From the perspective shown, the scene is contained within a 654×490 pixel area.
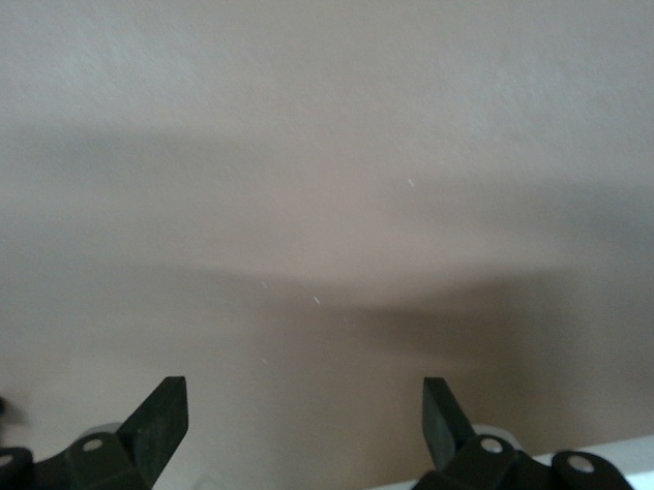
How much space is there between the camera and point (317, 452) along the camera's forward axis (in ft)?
0.975

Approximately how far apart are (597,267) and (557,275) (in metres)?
0.025

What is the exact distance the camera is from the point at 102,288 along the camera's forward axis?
0.267 m

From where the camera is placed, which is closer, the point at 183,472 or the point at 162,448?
the point at 162,448

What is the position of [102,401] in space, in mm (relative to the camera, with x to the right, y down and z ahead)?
(-164, 115, 292)

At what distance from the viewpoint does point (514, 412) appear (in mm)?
281

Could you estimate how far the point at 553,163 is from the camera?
0.233 m

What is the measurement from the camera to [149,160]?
0.793 ft

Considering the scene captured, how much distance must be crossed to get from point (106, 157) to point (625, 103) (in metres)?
0.303

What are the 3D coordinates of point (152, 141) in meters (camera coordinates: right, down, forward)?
(-0.104, -0.062, 0.239)

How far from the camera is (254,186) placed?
0.244 metres

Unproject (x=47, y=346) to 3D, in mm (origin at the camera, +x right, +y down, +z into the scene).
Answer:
(-197, 72, 281)

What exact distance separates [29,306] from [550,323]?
35.0cm

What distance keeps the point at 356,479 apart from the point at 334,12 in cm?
31.7

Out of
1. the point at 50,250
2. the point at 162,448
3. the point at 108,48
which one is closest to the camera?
the point at 162,448

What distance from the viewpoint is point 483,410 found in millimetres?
282

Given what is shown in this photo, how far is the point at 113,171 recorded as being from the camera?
244 mm

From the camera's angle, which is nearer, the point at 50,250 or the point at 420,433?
the point at 50,250

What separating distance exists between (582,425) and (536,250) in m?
0.141

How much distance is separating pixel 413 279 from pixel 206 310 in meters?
0.138

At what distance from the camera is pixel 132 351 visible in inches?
10.99

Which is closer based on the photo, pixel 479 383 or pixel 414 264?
pixel 414 264

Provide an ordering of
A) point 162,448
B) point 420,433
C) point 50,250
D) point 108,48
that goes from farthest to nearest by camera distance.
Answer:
point 420,433
point 50,250
point 108,48
point 162,448
